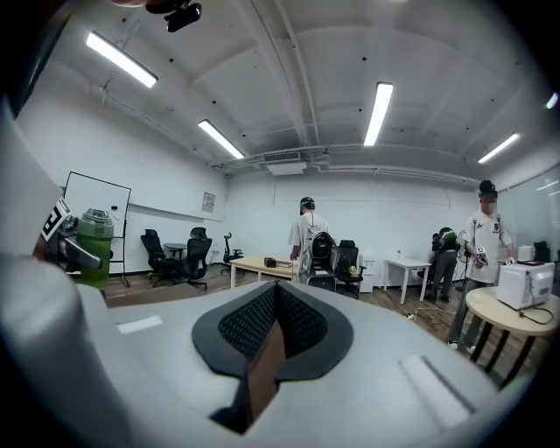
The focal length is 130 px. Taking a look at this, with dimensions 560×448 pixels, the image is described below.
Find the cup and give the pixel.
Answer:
[94,245]

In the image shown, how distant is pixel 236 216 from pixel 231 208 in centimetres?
37.1

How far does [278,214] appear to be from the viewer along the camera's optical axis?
3704mm

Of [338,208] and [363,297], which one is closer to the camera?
[363,297]

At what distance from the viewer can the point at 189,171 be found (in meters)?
3.088

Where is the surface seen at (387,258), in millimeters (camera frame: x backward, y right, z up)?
(-2591, 2620, -981)

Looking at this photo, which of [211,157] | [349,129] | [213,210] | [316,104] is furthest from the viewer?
[213,210]

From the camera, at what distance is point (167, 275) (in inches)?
89.26

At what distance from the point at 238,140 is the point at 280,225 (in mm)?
2530

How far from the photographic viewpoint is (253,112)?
2239mm

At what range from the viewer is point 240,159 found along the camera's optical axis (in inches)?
140.41

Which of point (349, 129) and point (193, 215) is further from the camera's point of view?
point (193, 215)

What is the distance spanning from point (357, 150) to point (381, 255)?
8.545ft

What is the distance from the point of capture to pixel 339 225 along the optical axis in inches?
122.67

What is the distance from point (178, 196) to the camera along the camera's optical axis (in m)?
2.861

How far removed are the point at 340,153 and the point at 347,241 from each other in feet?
7.352

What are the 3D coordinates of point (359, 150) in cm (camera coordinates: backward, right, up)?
(-270.0, 194.1, 162.8)

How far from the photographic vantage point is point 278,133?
285.7cm
